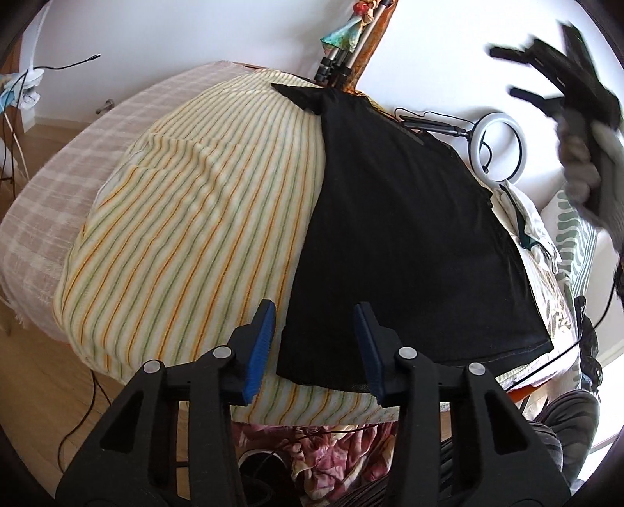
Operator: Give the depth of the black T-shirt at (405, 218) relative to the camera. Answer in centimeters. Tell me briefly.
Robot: About 22 cm.
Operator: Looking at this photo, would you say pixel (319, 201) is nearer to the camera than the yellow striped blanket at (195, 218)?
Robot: no
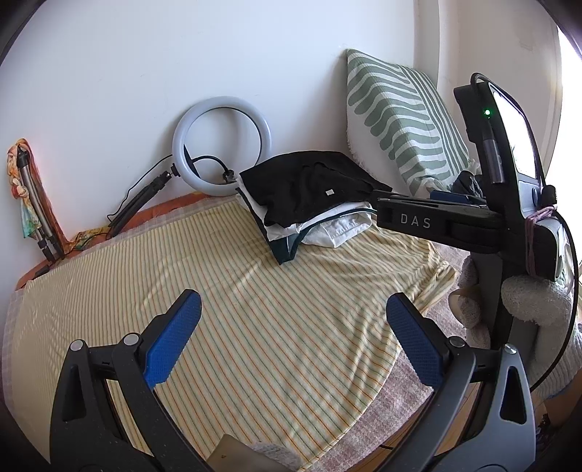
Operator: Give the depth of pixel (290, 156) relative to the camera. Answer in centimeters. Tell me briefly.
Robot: About 46 cm.
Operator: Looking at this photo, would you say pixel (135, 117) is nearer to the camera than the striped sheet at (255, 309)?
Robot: no
